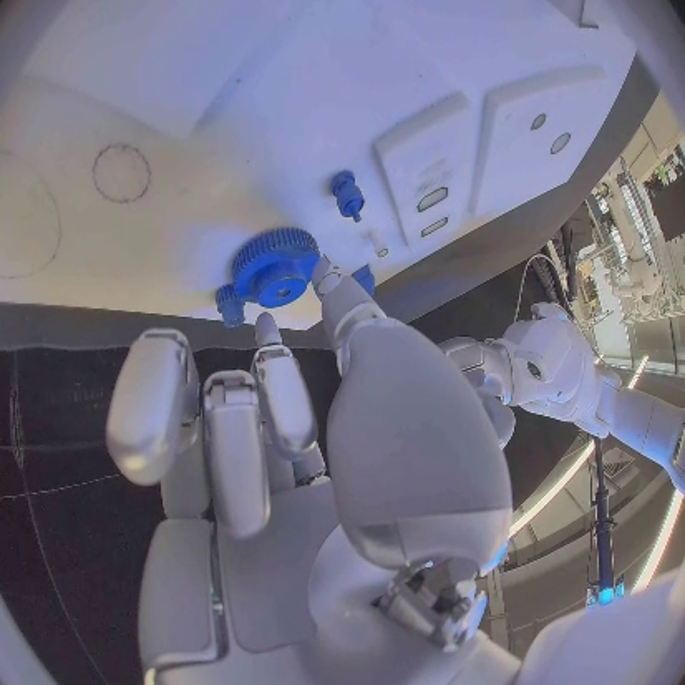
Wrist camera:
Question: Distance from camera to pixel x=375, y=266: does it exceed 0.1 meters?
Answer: yes

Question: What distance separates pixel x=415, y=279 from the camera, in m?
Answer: It's roughly 0.304 meters from the lens.

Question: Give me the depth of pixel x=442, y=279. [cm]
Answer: Pixel x=442, y=279 sits about 35.6 centimeters away.

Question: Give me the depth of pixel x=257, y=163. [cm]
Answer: Roughly 7.9 centimeters.

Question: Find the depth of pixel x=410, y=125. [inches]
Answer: Estimated at 3.3 inches.

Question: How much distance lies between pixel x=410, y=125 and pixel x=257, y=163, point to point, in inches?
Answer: ~2.8 inches

